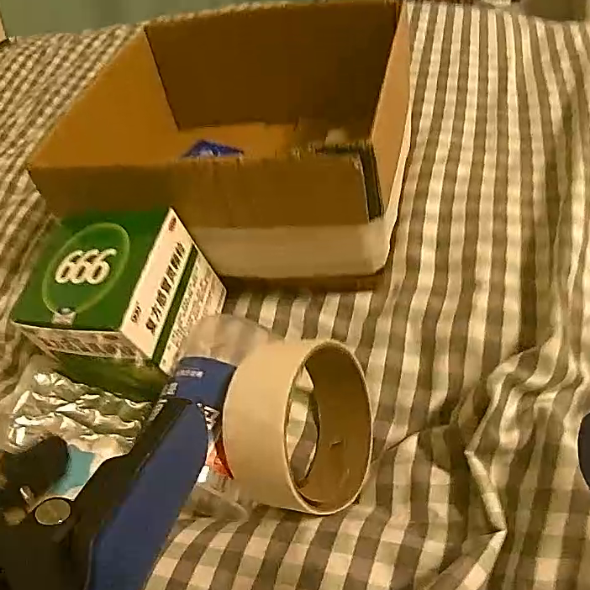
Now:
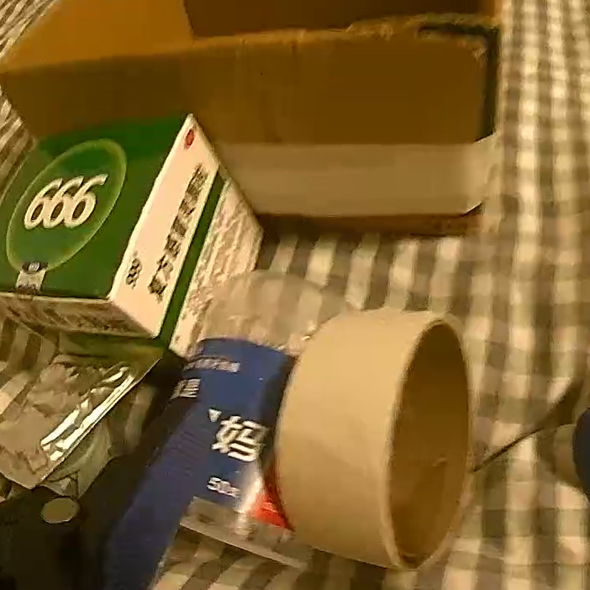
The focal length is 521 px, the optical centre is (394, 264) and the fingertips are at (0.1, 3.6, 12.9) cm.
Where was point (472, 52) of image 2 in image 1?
[353, 165]
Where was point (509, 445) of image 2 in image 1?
[400, 441]
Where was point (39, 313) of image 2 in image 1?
[68, 342]
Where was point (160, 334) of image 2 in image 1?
[152, 357]
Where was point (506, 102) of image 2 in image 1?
[416, 183]
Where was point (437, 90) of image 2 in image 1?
[335, 191]
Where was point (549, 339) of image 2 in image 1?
[431, 363]
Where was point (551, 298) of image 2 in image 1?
[435, 334]
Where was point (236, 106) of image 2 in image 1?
[203, 202]
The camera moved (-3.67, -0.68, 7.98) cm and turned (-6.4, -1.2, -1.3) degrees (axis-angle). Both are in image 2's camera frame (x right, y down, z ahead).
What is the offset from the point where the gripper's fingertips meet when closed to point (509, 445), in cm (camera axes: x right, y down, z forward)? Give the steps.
Match in image 1: (400, 441)
Lens distortion: too large to triangulate
Estimated depth ≈ 18.0 cm
Right of the camera ≈ 4.2 cm
Down from the camera ≈ 6.7 cm
From the fingertips = (right, down, depth) - fingertips = (4.2, 6.7, 18.0) - (0.1, 3.6, 12.9) = (4.1, 3.1, 5.1) cm
Between the fingers? no
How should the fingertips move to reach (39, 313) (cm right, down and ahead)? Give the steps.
Match in image 1: (68, 342)
Lens distortion: too large to triangulate
Estimated depth ≈ 15.5 cm
Right of the camera ≈ -12.8 cm
Down from the camera ≈ 1.8 cm
From the fingertips = (right, down, depth) - fingertips = (-12.8, 1.8, 15.5) - (0.1, 3.6, 12.9) = (-12.9, -1.8, 2.6) cm
Between the fingers? no
